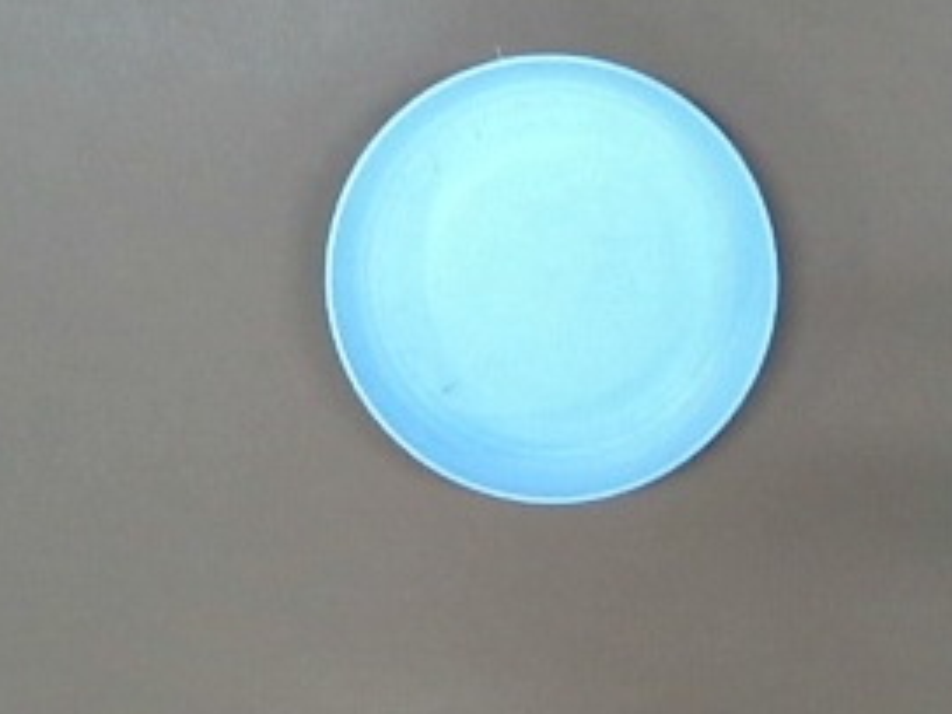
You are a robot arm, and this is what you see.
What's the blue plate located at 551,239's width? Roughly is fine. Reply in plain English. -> Probably around 198 mm.
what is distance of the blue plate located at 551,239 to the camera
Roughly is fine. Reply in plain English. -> Somewhere near 612 mm.
